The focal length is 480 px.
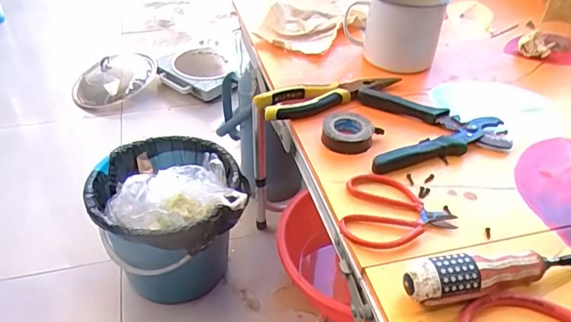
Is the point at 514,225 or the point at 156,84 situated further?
the point at 156,84

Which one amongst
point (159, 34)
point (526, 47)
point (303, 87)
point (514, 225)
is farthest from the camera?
point (159, 34)

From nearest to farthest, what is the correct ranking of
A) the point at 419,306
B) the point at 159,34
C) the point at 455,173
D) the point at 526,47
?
the point at 419,306 < the point at 455,173 < the point at 526,47 < the point at 159,34

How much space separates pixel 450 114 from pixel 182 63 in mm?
1178

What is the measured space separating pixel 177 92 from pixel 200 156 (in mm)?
680

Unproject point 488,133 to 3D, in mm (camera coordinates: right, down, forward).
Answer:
(219, -30, 522)

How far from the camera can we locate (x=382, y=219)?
1.410 ft

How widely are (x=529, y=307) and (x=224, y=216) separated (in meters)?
0.571

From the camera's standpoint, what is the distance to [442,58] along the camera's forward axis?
2.151ft

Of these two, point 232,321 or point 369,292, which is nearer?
point 369,292

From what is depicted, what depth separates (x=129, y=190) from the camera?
908 millimetres

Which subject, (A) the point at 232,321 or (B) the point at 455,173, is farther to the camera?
(A) the point at 232,321

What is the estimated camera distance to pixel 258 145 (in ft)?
3.045

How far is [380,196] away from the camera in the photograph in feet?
1.479

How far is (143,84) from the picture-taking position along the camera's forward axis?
164.6cm

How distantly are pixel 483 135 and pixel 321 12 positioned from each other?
32.4 centimetres

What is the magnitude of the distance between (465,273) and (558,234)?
0.131 m

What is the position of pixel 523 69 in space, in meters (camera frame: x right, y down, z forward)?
(0.320, -0.124, 0.650)

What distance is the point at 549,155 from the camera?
0.506 m

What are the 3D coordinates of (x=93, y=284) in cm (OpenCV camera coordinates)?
(-42.7, 27.4, 107.0)

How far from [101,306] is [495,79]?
928 millimetres

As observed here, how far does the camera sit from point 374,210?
0.439m

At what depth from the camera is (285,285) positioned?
1.006 meters
